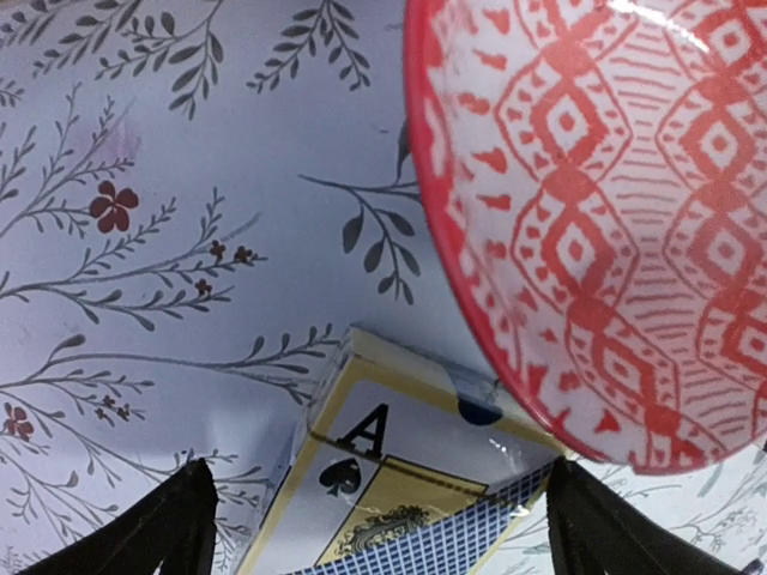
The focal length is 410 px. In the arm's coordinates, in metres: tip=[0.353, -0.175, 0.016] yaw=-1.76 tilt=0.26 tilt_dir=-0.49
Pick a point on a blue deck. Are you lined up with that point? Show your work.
Blue deck: pixel (396, 503)
Where the gripper would land: (381, 488)
Gap right in the image: about 0.002 m
Gap up in the image: about -0.002 m
Image right, in the arm's axes = (cos(yaw), sin(yaw)) = (cos(-1.76), sin(-1.76)) = (-0.188, -0.982)
Image up, in the arm's axes = (-sin(yaw), cos(yaw)) = (0.982, -0.188)
Move = gap right * image right + gap up * image up = 0.002 * (-0.188, -0.982) + (-0.002) * (0.982, -0.188) = (-0.002, -0.002) m
New position = tip + move = (0.353, -0.175) + (-0.002, -0.002) = (0.351, -0.177) m
Length of the move = sqrt((-0.002)^2 + (-0.002)^2) = 0.003 m
Lined up (within 0.02 m)? 0.003 < 0.02, so yes
